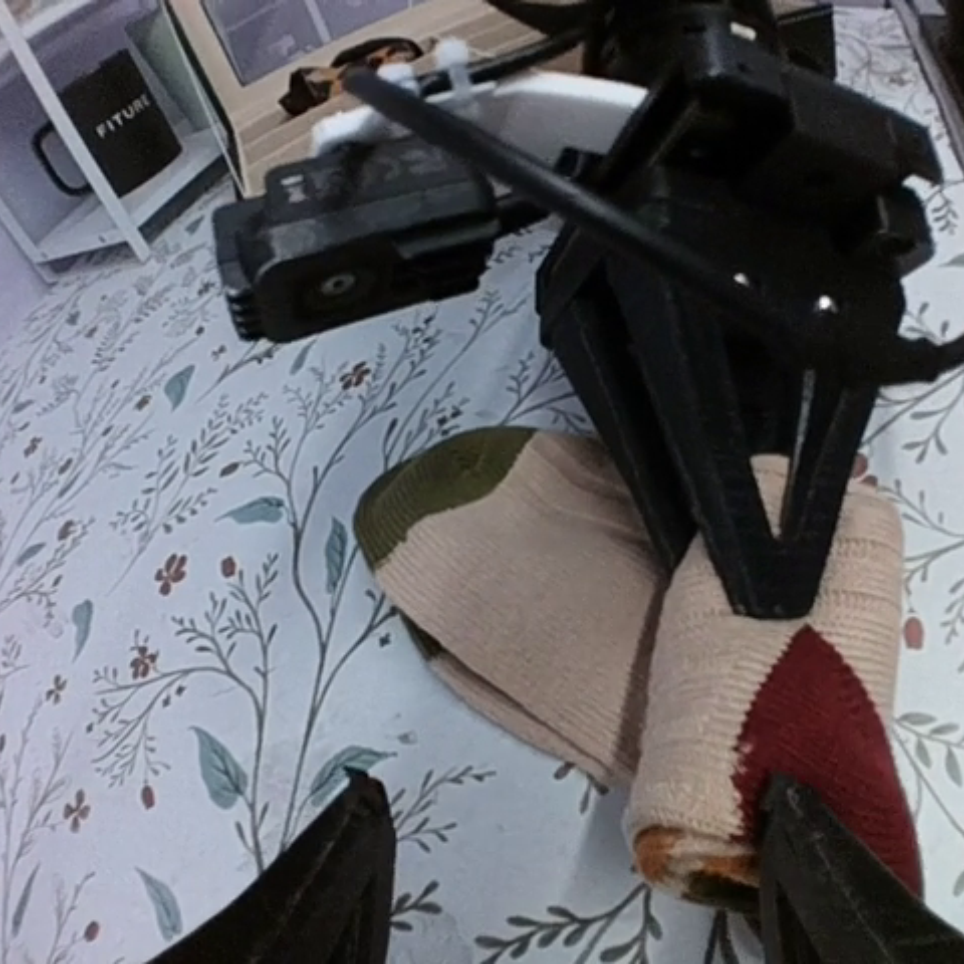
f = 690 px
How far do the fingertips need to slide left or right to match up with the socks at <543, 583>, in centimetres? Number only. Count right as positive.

-0.8

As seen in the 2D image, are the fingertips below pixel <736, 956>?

no

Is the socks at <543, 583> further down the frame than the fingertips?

no

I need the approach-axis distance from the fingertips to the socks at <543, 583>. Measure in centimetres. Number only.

7.8

